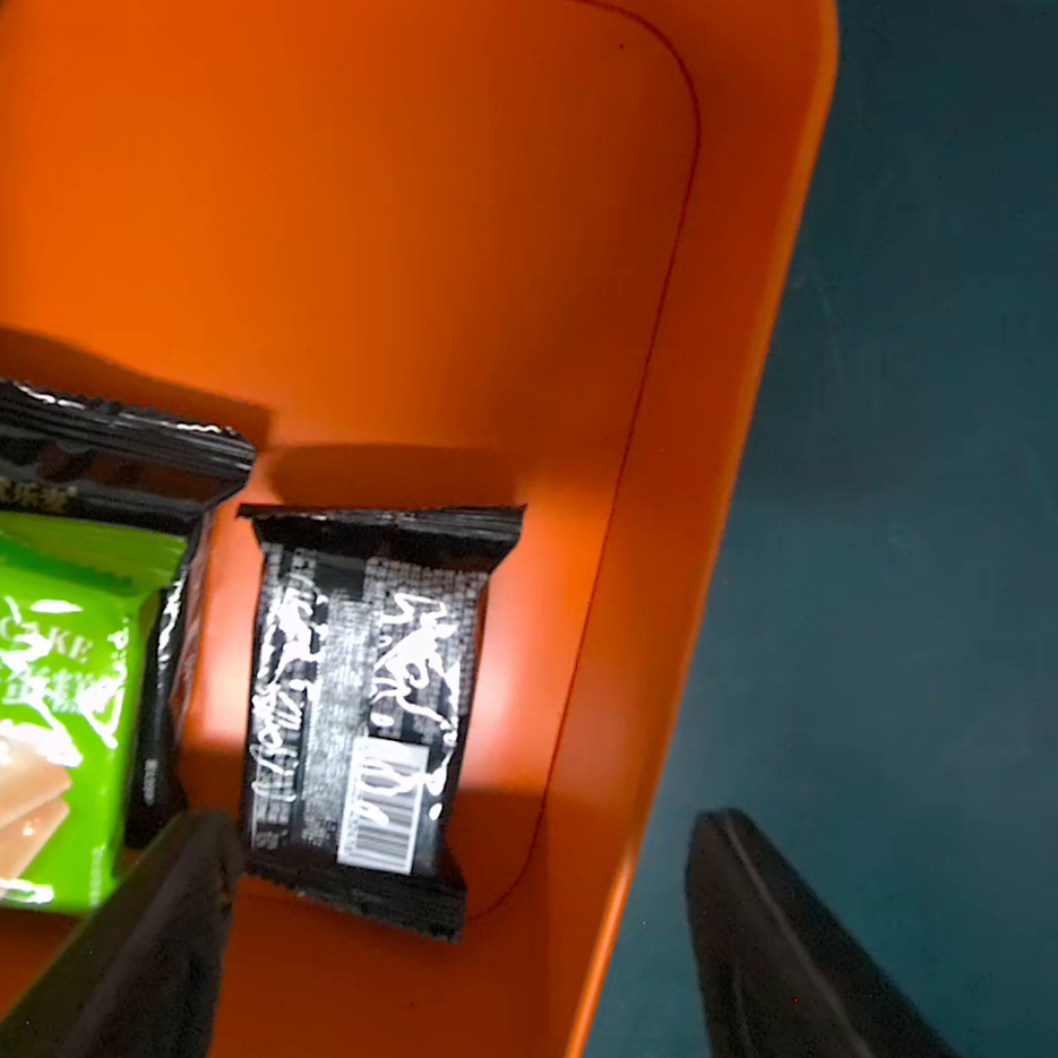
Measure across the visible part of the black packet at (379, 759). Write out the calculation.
Physical span ≈ 7.9 cm
Opposite edges: (379, 921), (381, 510)
Span in the image = √((381 - 379)² + (921 - 510)²) = 411 px
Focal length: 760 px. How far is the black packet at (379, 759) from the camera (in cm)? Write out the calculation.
Depth = focal length × physical span / span in the image = 760 × 7.9 / 411 = 14.6 cm
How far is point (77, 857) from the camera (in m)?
0.137
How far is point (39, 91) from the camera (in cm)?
14.3
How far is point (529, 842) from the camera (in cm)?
16.9
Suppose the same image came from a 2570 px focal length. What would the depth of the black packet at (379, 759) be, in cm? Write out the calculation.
Depth = focal length × physical span / span in the image = 2570 × 7.9 / 411 = 49.4 cm
